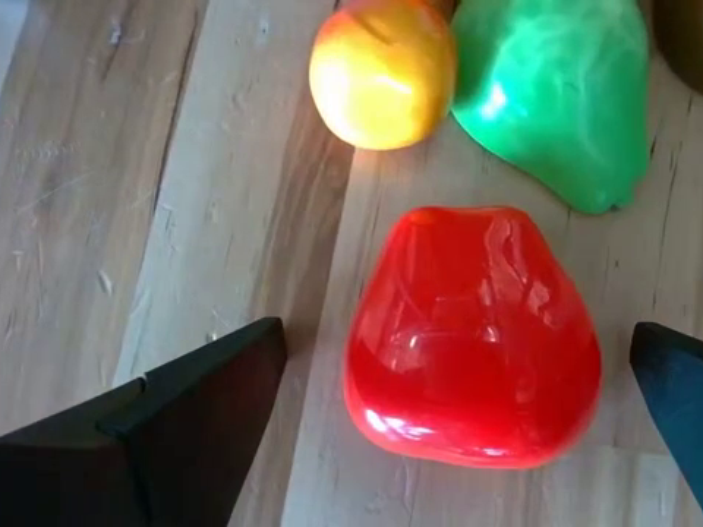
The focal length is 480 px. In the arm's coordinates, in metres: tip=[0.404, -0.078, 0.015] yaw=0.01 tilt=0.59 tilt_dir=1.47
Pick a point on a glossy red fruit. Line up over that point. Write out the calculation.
Glossy red fruit: pixel (473, 334)
Spot straight below the gripper: (458, 350)
Offset right in the picture ≈ -0.001 m
Offset up in the picture ≈ 0.001 m
Picture right, in the arm's axes = (cos(yaw), sin(yaw)) = (cos(0.01), sin(0.01)) = (1.000, 0.010)
Picture up, in the arm's axes = (-sin(yaw), cos(yaw)) = (-0.010, 1.000)
Move = offset right × picture right + offset up × picture up = -0.001 × (1.000, 0.010) + 0.001 × (-0.010, 1.000) = (-0.001, 0.001) m
New position = tip + move = (0.404, -0.078) + (-0.001, 0.001) = (0.403, -0.077) m
Length of the move = √((-0.001)² + 0.001²) = 0.001 m
Lined up before moving (within 0.02 m)? 0.001 < 0.02, so yes
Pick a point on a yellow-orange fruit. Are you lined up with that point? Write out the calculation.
Yellow-orange fruit: pixel (381, 73)
Spot straight below the gripper: (458, 350)
Offset right in the picture ≈ -0.018 m
Offset up in the picture ≈ 0.051 m
Picture right, in the arm's axes = (cos(yaw), sin(yaw)) = (cos(0.01), sin(0.01)) = (1.000, 0.010)
Picture up, in the arm's axes = (-sin(yaw), cos(yaw)) = (-0.010, 1.000)
Move = offset right × picture right + offset up × picture up = -0.018 × (1.000, 0.010) + 0.051 × (-0.010, 1.000) = (-0.019, 0.051) m
New position = tip + move = (0.404, -0.078) + (-0.019, 0.051) = (0.385, -0.027) m
Length of the move = √((-0.019)² + 0.051²) = 0.054 m
Lined up (within 0.02 m)? 0.054 ≥ 0.02, so no
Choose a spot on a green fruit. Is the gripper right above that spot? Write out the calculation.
Green fruit: pixel (564, 95)
Spot straight below the gripper: (458, 350)
Offset right in the picture ≈ 0.019 m
Offset up in the picture ≈ 0.050 m
Picture right, in the arm's axes = (cos(yaw), sin(yaw)) = (cos(0.01), sin(0.01)) = (1.000, 0.010)
Picture up, in the arm's axes = (-sin(yaw), cos(yaw)) = (-0.010, 1.000)
Move = offset right × picture right + offset up × picture up = 0.019 × (1.000, 0.010) + 0.050 × (-0.010, 1.000) = (0.018, 0.050) m
New position = tip + move = (0.404, -0.078) + (0.018, 0.050) = (0.422, -0.028) m
Length of the move = √(0.018² + 0.050²) = 0.053 m
Lined up (within 0.02 m)? 0.053 ≥ 0.02, so no
